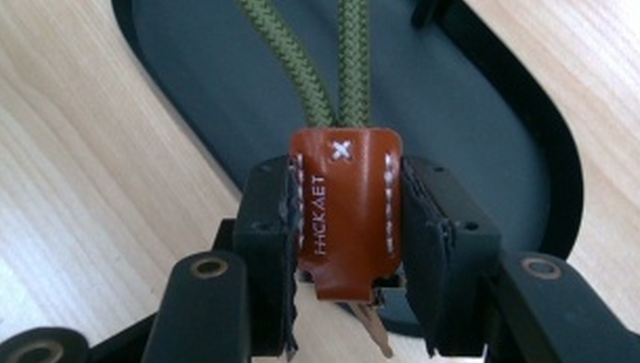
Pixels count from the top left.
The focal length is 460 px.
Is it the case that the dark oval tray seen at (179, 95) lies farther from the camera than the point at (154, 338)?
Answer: Yes
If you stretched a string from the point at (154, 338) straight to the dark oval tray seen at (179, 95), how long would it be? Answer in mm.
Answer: 226 millimeters
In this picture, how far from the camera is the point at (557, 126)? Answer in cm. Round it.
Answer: 23 centimeters
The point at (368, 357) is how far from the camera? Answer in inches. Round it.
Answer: 10 inches
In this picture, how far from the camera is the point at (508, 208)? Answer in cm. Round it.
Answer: 25 centimeters
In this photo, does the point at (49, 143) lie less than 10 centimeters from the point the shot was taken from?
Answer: No
